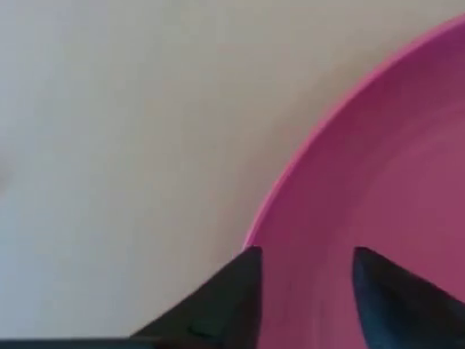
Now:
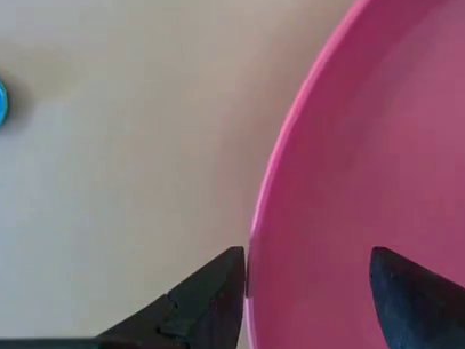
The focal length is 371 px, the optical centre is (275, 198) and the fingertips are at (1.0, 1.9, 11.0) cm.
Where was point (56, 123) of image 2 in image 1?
[3, 220]
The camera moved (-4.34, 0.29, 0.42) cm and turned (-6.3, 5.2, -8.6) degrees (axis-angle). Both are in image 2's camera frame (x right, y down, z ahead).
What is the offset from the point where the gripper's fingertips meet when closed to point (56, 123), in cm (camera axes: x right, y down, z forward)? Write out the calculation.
Match in image 1: (3, 220)
Lens distortion: small
Without the rotation = (3, 220) rotated by (6.3, -5.2, 8.6) degrees = (-51, 132)
Shift in x = -51 − 56 = -107 px
Pixels from centre = -51 − 275 = -326 px
Depth = (focal length × move right − pixels from centre × move ahead) ÷ shift = (371 × (-4.34) − (-326) × 0.42) ÷ (-107) = (-1610.14 − (-136.92)) ÷ (-107) = -1473.22 ÷ (-107) = 13.8 cm
Right of the camera = (x − centre x) × depth ÷ focal length = (56 − 275) × 13.8 ÷ 371 = -8.1 cm
Down from the camera = (y − centre y) × depth ÷ focal length = (123 − 198) × 13.8 ÷ 371 = -2.8 cm
From the fingertips = (right, down, depth) − fingertips = (-8.1, -2.8, 13.8) − (1.0, 1.9, 11.0) = (-9.1, -4.7, 2.8) cm
If I closed now, would that point be between the fingertips? no
